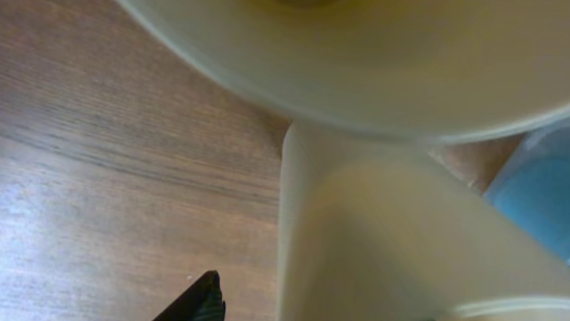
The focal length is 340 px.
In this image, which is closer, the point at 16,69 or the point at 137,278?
the point at 16,69

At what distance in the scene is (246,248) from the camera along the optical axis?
25.9cm

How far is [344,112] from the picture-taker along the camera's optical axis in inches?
1.66

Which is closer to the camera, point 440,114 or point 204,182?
point 440,114

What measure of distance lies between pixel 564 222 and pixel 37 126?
0.31m

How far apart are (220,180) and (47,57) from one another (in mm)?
121

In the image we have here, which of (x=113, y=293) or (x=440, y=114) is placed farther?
(x=113, y=293)

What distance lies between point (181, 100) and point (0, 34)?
0.325 feet

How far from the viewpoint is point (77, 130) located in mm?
214

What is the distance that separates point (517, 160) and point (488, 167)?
0.062ft

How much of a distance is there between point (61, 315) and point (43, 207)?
0.352ft

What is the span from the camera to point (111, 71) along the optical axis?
19.9 centimetres

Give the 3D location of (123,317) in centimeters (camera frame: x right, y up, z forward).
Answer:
(-13.7, -13.2, 28.4)

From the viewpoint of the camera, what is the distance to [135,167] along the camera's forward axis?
0.23 metres

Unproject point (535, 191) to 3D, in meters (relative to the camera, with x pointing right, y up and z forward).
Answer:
(0.157, -0.020, 0.204)

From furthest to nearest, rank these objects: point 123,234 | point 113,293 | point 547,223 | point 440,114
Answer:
1. point 113,293
2. point 123,234
3. point 547,223
4. point 440,114

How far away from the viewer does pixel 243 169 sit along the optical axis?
23.0 centimetres

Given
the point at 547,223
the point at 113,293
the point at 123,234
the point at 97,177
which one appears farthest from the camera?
the point at 113,293

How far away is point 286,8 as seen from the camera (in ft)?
0.61

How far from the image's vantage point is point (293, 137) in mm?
197

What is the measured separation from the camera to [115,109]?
8.23 inches

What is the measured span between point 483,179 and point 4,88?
31.8 centimetres

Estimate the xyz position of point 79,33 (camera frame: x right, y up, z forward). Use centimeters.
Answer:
(-11.4, 7.0, 19.0)
